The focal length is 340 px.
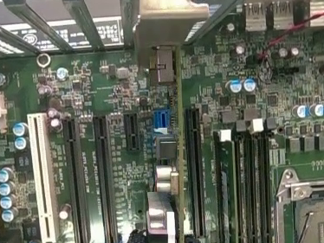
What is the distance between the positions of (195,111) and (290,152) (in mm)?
75

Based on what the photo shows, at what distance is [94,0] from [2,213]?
163mm

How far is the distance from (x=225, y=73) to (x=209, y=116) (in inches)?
1.21

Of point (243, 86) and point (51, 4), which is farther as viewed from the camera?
point (243, 86)

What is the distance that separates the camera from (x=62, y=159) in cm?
22.9

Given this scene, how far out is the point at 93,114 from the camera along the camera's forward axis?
230mm

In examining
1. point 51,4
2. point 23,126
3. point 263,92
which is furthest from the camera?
point 263,92

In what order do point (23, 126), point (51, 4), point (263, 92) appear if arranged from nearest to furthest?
point (51, 4), point (23, 126), point (263, 92)

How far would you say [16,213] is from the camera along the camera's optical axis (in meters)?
0.23

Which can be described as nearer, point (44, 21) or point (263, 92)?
point (44, 21)

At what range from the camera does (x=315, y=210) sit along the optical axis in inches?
9.66

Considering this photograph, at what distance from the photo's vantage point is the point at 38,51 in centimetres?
21.6

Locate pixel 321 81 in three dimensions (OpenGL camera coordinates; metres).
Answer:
(0.111, 0.027, -0.243)

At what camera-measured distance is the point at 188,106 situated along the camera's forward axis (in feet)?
0.77

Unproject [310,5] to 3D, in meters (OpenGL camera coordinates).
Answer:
(0.089, 0.069, -0.211)

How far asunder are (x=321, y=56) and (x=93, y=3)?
17.3cm

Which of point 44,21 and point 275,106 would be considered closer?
point 44,21

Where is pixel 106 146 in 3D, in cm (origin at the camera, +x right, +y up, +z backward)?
(-3.8, -1.7, -22.9)

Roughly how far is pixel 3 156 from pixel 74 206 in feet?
0.20

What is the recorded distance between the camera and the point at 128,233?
0.769 ft

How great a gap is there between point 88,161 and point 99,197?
2.6 cm

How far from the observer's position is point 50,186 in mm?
222

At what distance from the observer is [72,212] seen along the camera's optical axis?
0.23 m
